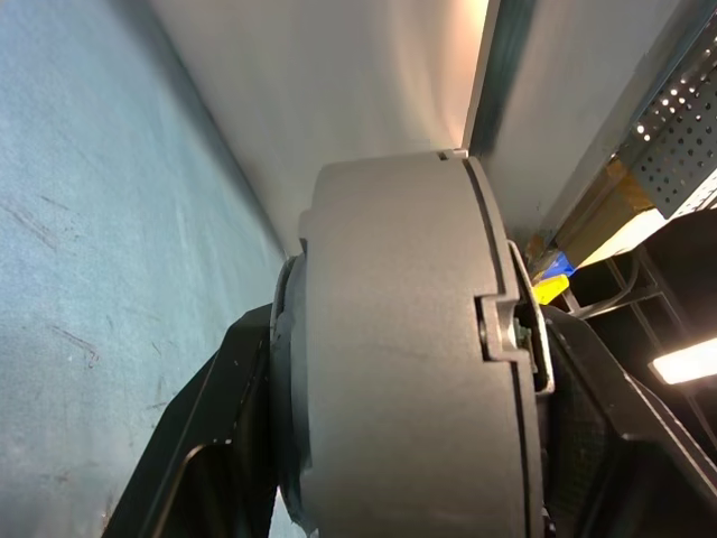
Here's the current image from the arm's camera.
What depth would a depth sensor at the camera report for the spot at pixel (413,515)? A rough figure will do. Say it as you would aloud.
Sixty-one millimetres
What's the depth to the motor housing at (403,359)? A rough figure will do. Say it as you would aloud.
Sixty-three millimetres
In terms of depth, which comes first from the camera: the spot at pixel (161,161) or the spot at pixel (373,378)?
The spot at pixel (373,378)
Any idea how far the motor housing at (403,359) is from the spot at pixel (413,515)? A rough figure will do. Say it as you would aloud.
Twenty-one millimetres
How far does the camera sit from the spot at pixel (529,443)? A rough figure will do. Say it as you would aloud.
Sixty-two millimetres
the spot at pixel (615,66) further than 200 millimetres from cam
Yes
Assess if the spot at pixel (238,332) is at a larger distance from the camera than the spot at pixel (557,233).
No
